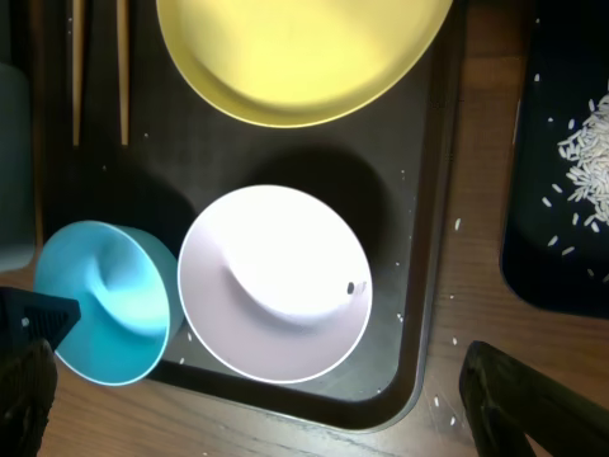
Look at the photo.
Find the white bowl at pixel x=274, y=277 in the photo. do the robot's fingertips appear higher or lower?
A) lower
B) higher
A
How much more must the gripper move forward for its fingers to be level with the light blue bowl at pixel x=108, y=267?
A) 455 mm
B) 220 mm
B
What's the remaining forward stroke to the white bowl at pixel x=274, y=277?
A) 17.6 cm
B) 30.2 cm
A
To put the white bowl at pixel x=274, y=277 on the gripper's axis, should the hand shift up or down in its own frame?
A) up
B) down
B
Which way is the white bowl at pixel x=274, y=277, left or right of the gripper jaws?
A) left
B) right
B
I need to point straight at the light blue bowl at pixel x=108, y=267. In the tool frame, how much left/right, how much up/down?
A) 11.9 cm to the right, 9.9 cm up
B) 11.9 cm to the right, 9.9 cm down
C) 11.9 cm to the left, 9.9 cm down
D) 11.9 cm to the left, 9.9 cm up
C
